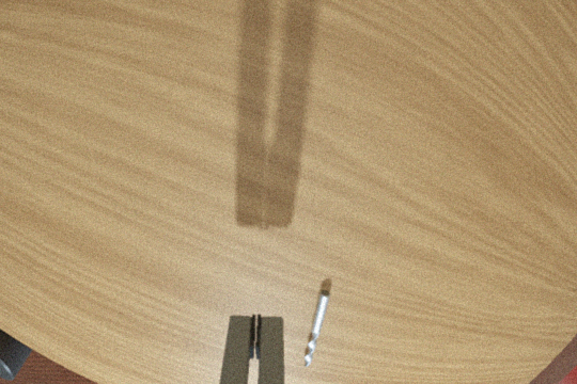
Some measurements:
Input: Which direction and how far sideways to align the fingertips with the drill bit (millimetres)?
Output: right by 35 millimetres
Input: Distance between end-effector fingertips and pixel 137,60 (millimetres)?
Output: ~133 millimetres
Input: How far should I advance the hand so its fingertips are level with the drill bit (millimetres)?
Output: ~21 millimetres
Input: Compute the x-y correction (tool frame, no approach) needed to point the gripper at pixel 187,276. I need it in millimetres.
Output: left by 40 millimetres; up by 4 millimetres
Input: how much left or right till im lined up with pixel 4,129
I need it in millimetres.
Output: left by 150 millimetres
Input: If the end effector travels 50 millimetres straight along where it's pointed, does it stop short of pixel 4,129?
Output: no
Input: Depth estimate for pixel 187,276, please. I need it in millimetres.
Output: ~159 millimetres
